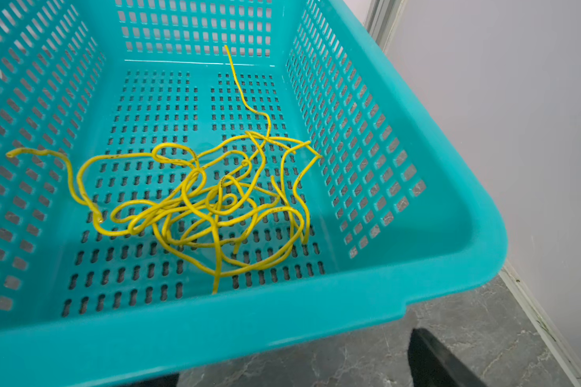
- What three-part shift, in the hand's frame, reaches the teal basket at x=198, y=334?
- Left: 2.5 centimetres, up: 2.4 centimetres and back: 1.4 centimetres.
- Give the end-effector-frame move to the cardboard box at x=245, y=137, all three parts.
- This image doesn't seem to have a cardboard box in it.
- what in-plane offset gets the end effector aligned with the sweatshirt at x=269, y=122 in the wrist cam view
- No sweatshirt in view, so I can't say.
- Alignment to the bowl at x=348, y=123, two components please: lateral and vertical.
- I don't see the bowl anywhere in the frame.
